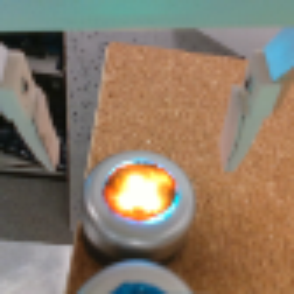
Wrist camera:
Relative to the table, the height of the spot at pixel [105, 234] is 3.5 centimeters.
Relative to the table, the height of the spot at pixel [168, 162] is 4.0 centimeters.
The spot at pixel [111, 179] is 4.2 centimeters above the table.
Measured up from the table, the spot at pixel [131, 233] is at 3.9 centimeters.
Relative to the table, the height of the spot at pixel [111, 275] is 4.1 centimeters.
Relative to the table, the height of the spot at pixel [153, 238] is 3.7 centimeters.
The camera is 21.3 centimeters above the table.
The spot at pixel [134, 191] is 4.3 centimeters above the table.
